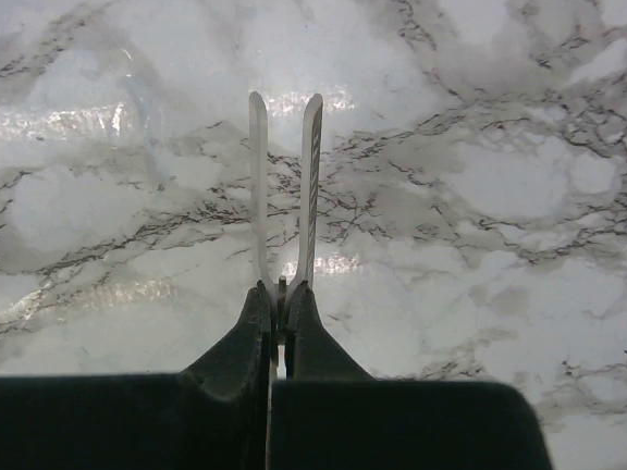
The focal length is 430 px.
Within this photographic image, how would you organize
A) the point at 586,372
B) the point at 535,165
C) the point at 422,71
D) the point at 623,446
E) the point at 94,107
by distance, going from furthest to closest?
the point at 623,446, the point at 586,372, the point at 535,165, the point at 422,71, the point at 94,107

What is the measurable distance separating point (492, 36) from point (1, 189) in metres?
0.263

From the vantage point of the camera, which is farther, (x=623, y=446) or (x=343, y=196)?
(x=623, y=446)

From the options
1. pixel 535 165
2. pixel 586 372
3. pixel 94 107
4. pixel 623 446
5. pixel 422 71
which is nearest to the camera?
pixel 94 107

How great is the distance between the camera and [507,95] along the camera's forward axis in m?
0.241

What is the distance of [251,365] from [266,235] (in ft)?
0.494

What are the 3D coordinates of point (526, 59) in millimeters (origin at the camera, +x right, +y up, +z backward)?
(117, 97, -238)

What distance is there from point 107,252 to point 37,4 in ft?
0.387

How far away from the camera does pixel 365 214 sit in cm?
24.2

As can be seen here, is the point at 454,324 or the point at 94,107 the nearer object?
the point at 94,107

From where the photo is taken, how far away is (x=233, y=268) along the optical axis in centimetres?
23.5

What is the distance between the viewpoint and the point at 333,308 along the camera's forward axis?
0.830 feet

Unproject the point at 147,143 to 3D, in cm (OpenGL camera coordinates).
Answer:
(-8.3, 4.6, -21.1)

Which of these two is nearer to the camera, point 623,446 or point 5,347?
point 5,347

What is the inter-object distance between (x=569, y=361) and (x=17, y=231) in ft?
1.153

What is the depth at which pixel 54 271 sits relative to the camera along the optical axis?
218mm

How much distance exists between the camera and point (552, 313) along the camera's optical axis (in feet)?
0.934

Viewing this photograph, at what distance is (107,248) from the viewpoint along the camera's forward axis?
220 millimetres

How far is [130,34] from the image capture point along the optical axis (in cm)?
19.8

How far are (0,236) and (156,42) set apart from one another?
4.87 inches

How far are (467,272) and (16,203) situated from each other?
0.825 ft

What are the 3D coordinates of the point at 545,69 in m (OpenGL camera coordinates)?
(0.130, 0.093, -0.241)

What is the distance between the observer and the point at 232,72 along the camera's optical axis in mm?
211
